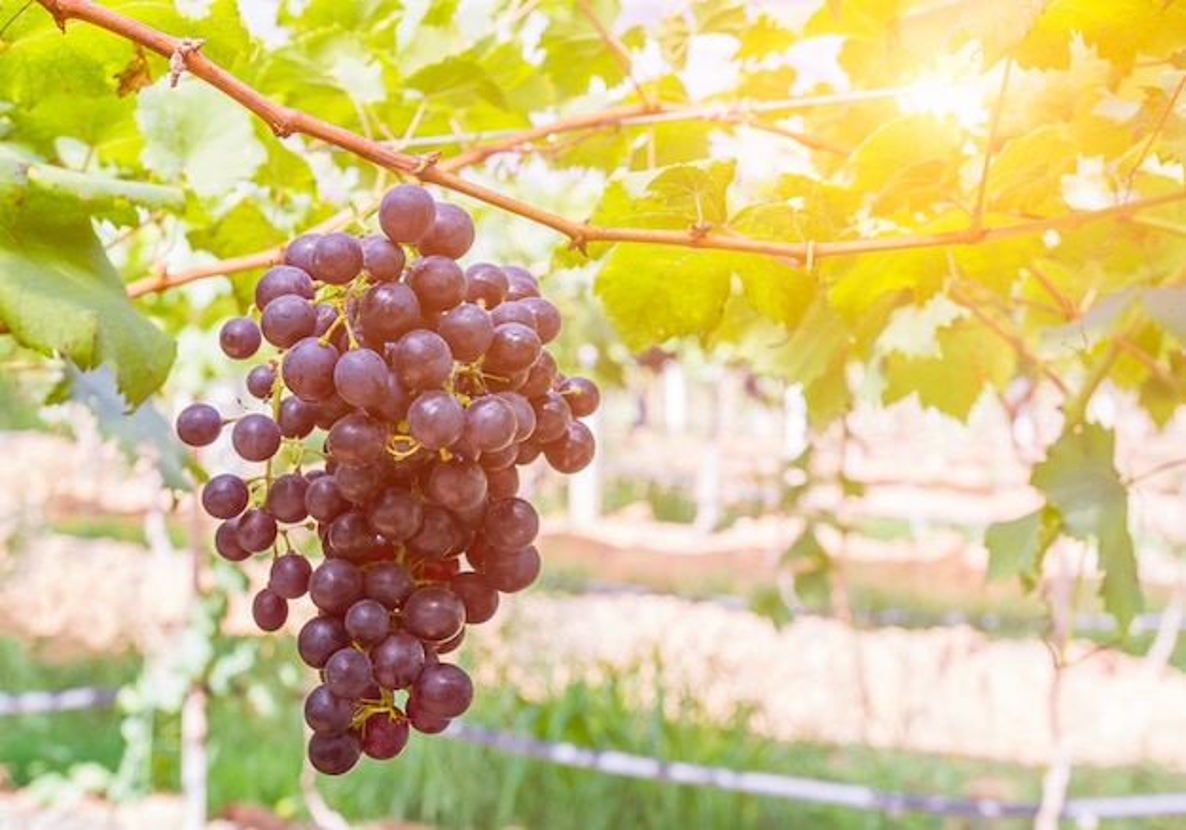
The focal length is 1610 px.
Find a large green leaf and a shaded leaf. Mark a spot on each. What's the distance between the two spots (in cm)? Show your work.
Large green leaf: pixel (1094, 508), depth ≈ 79.3 cm
Shaded leaf: pixel (664, 292), depth ≈ 72.4 cm
Gap across the image ≈ 23.8 cm
Depth gap = 79.3 - 72.4 = 6.9 cm
Total distance = sqrt(gap across the image^2 + depth gap^2) = sqrt(23.8^2 + 6.9^2) = 24.8 cm
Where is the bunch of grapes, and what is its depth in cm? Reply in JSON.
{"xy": [393, 463], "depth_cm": 59.9}
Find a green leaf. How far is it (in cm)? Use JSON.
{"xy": [129, 425], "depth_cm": 79.2}
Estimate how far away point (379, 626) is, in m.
0.59
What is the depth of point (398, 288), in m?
0.57
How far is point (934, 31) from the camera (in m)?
0.61
